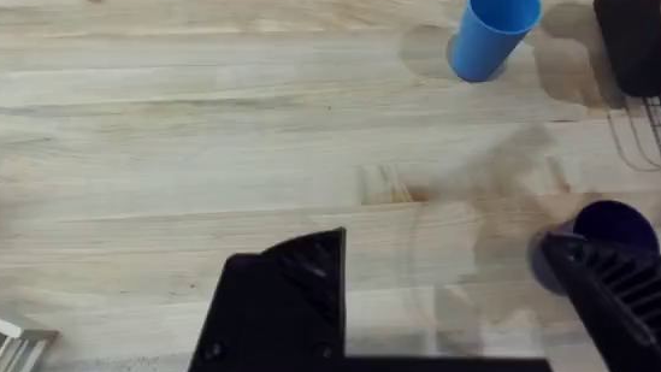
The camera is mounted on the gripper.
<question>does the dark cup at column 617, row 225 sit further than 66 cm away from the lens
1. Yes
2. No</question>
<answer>2</answer>
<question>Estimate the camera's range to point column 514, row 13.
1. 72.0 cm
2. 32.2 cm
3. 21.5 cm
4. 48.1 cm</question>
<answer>4</answer>
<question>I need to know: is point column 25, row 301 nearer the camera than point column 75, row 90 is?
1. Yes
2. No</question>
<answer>1</answer>
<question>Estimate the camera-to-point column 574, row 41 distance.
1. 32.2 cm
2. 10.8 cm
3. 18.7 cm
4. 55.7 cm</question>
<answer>4</answer>
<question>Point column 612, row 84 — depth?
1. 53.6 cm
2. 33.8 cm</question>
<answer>1</answer>
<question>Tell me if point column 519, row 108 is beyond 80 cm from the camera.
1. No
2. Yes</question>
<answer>1</answer>
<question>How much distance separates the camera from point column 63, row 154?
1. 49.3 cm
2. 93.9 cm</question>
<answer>1</answer>
